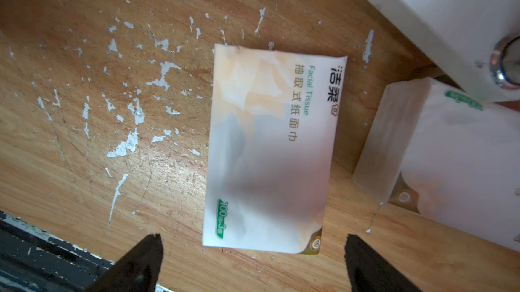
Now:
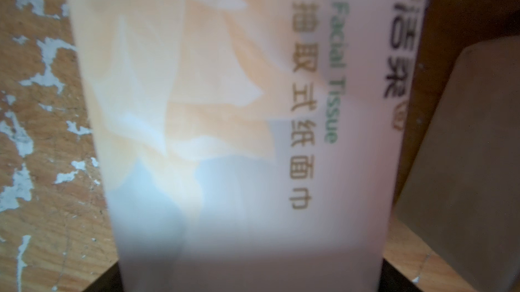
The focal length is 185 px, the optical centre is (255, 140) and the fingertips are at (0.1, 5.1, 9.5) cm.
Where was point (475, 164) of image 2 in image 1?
[387, 143]
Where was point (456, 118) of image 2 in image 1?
[381, 121]
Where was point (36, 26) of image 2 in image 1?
[162, 55]
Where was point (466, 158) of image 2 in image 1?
[384, 141]
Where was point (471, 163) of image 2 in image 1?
[385, 143]
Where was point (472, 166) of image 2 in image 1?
[386, 145]
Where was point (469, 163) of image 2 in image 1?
[385, 143]
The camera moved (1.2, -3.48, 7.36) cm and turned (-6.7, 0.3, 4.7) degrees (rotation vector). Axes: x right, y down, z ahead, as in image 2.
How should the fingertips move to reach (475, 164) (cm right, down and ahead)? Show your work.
In image 1: (387, 143)
Lens distortion: small
With the camera's turn undone = (387, 143) rotated by (6.7, -0.3, -4.7) degrees = (386, 110)
Shift in x = 386 - 475 = -89 px
Pixels from centre = 386 - 255 = 131 px
Depth = (focal length * move right - pixels from centre * move ahead) / shift = (185 * 1.2 - 131 * 7.36) / (-89) = (222 - 964.16) / (-89) = -742.16 / (-89) = 8.3 cm
Right of the camera = (x - centre x) * depth / focal length = (475 - 255) * 8.3 / 185 = 9.9 cm
Down from the camera = (y - centre y) * depth / focal length = (164 - 140) * 8.3 / 185 = 1.1 cm
Offset = (right, down, depth) - fingertips = (9.9, 1.1, 8.3) - (0.1, 5.1, 9.5) = (9.8, -4.0, -1.2) cm
Between the fingers? no
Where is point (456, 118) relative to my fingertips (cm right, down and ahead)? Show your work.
In image 1: (381, 121)
Lens distortion: small
With the camera's turn undone = (381, 121) rotated by (6.7, -0.3, -4.7) degrees = (379, 88)
Shift in x = 379 - 456 = -77 px
Pixels from centre = 379 - 255 = 124 px
Depth = (focal length * move right - pixels from centre * move ahead) / shift = (185 * 1.2 - 124 * 7.36) / (-77) = (222 - 912.64) / (-77) = -690.64 / (-77) = 9.0 cm
Right of the camera = (x - centre x) * depth / focal length = (456 - 255) * 9.0 / 185 = 9.8 cm
Down from the camera = (y - centre y) * depth / focal length = (118 - 140) * 9.0 / 185 = -1.1 cm
Offset = (right, down, depth) - fingertips = (9.8, -1.1, 9.0) - (0.1, 5.1, 9.5) = (9.7, -6.2, -0.5) cm
Between the fingers? no
